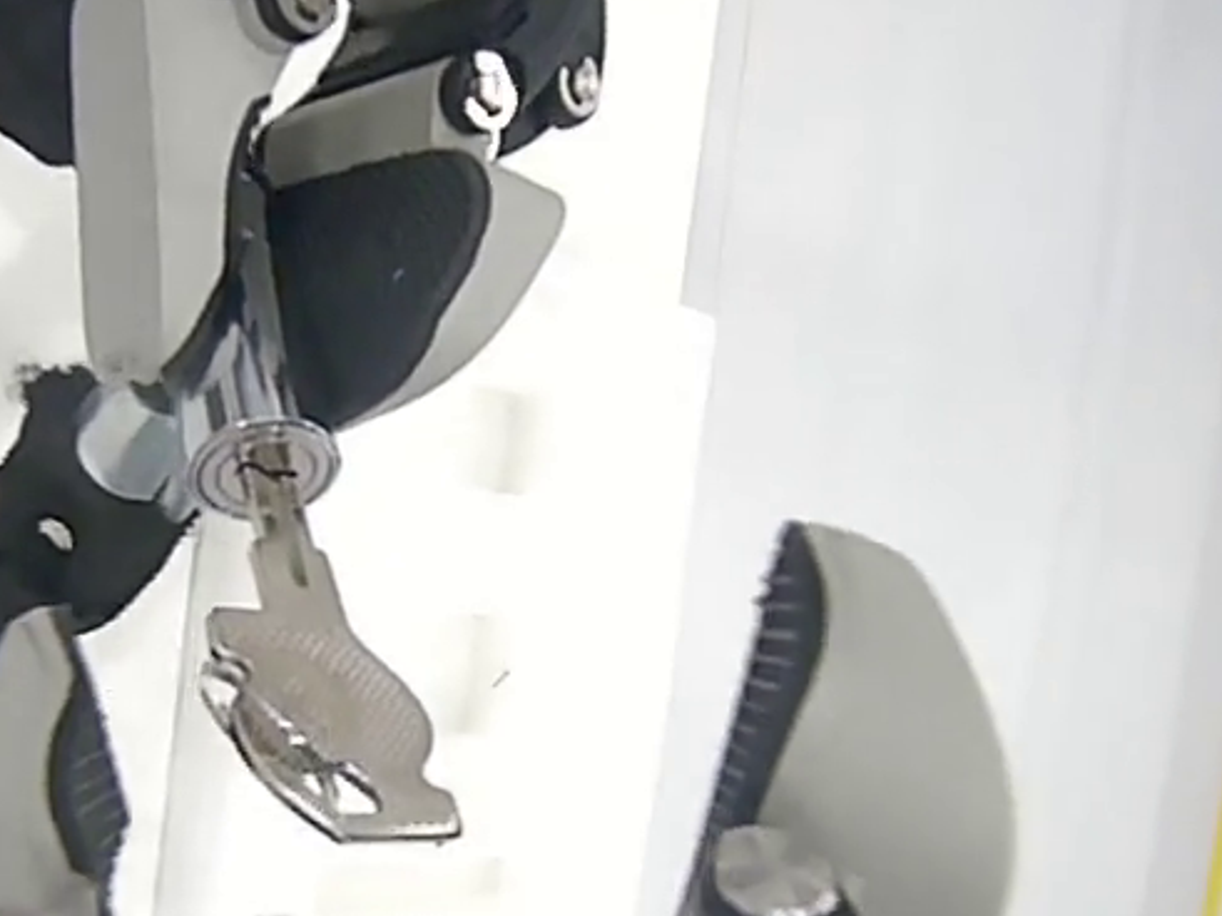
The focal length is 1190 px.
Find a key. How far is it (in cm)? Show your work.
Pixel: (329, 730)
Edges: (225, 726), (363, 645)
Apparent size = √((363 - 225)² + (726 - 645)²) = 160 px
Real size ≈ 1.8 cm
Distance = focal length · real size / apparent size = 1190 · 1.8 / 160 = 13.4 cm
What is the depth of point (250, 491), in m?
0.146
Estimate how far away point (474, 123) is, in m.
0.156
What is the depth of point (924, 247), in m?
1.679
